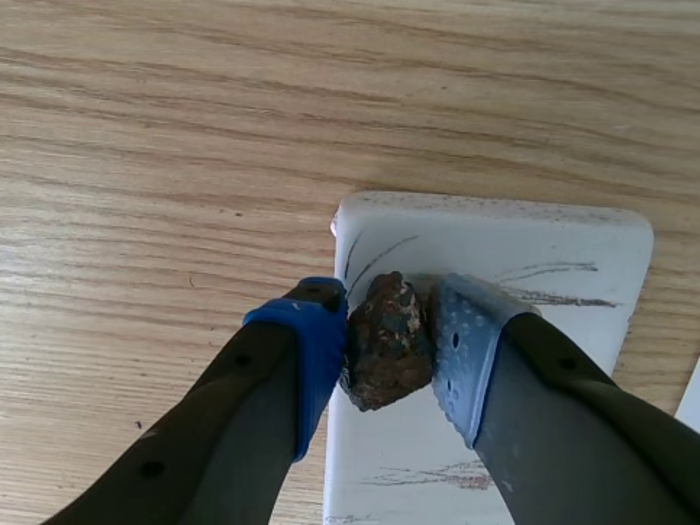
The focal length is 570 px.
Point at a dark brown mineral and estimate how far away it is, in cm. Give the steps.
Location: (387, 345)
Edges: (345, 350), (427, 330)
Apparent size = sqrt((427 - 345)^2 + (350 - 330)^2) = 84 px
Physical size ≈ 2.0 cm
Depth = focal length * physical size / apparent size = 570 * 2.0 / 84 = 13.6 cm
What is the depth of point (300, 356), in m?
0.113
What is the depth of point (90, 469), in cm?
17.3
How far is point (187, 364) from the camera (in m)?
0.151
